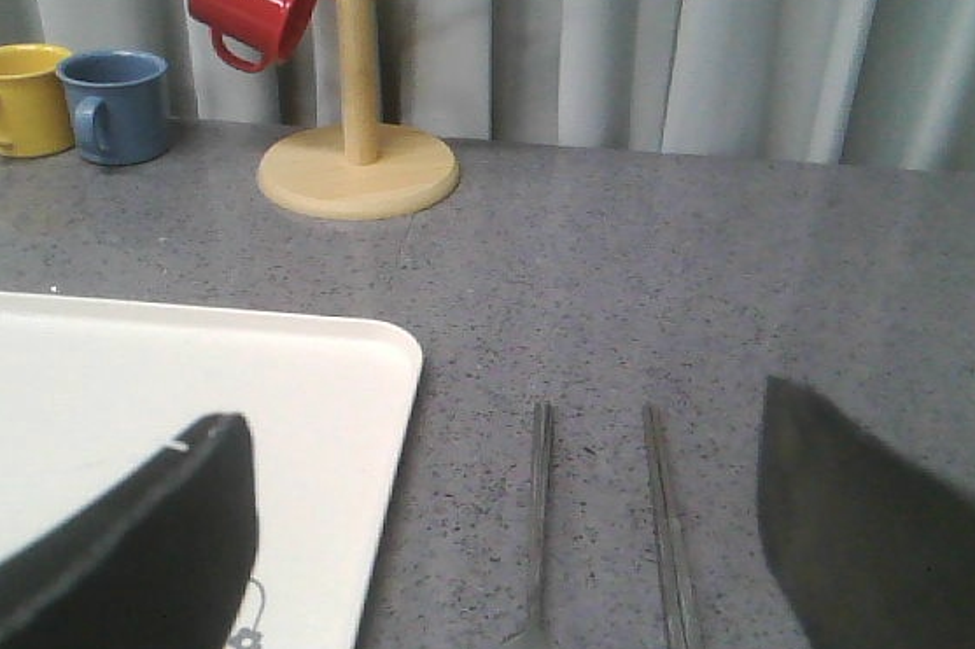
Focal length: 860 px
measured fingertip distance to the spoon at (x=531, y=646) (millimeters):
240
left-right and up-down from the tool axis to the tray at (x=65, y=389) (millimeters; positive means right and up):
(-219, -153)
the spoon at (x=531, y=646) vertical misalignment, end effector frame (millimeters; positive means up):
-186
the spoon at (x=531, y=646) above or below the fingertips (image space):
below
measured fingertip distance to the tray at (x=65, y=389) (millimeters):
384
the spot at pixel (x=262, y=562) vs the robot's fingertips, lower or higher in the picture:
lower
